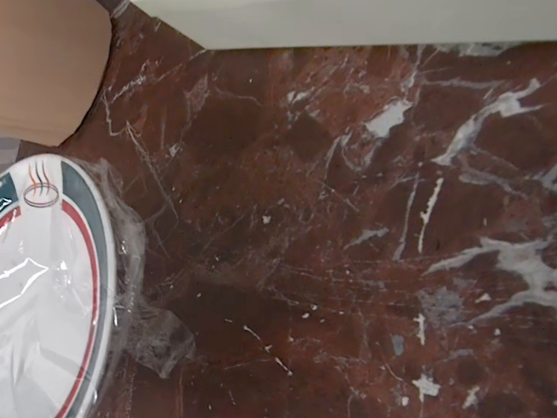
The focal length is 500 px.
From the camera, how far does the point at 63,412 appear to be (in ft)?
0.658

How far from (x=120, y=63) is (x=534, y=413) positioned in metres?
0.444

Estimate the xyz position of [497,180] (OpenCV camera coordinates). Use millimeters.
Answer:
(83, -8, 251)

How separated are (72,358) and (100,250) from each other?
0.168 ft

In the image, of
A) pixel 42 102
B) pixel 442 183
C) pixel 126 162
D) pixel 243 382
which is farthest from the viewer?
pixel 42 102

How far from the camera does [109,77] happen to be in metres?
0.523

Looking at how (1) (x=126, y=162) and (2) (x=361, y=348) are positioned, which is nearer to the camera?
(2) (x=361, y=348)

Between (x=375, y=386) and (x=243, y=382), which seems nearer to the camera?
(x=375, y=386)

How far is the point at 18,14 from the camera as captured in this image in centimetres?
44.0

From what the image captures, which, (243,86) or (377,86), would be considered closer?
(377,86)

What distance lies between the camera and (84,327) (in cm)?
21.7

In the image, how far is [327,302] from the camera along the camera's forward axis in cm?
27.7

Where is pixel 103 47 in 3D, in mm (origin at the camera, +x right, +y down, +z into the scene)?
(-182, -158, 528)

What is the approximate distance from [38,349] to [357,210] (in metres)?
0.177

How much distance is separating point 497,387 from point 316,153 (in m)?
0.147

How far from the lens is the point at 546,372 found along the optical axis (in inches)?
8.42

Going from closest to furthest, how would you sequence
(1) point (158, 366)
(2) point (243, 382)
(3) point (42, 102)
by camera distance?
(2) point (243, 382)
(1) point (158, 366)
(3) point (42, 102)

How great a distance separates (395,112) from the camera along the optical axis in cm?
29.3

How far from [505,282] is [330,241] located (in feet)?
0.270

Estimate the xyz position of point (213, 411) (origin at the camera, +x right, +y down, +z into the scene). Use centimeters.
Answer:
(-3.7, 11.4, 29.6)

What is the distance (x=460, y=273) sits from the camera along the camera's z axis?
245 millimetres

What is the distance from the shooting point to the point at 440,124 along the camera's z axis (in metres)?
0.276

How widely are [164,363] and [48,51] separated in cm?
31.2
